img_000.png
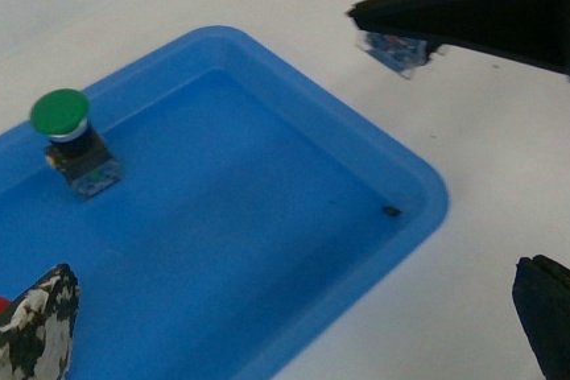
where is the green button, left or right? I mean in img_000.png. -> Left
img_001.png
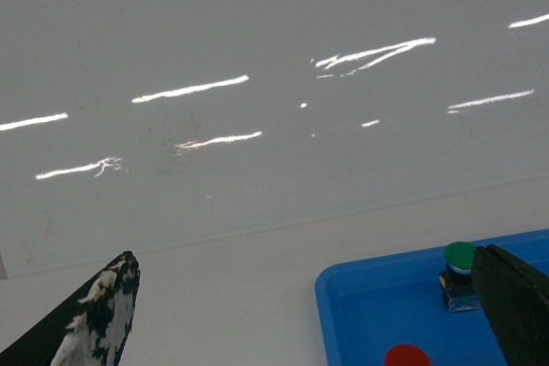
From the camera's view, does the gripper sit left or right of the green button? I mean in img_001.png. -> Left
